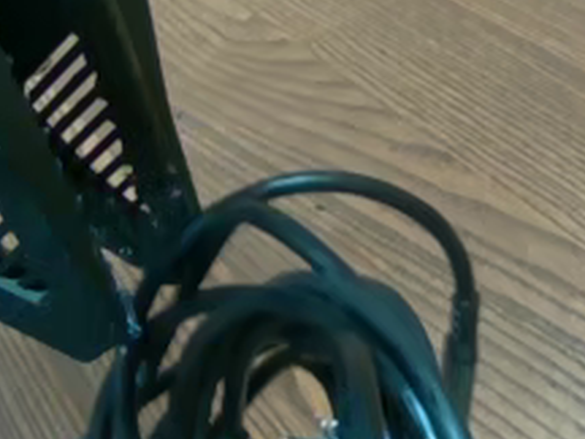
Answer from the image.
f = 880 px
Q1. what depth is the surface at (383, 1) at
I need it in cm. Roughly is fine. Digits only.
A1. 53

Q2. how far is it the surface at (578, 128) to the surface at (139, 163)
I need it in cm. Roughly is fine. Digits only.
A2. 29

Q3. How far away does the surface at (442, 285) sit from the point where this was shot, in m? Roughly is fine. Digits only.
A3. 0.37

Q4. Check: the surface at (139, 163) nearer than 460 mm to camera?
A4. Yes.

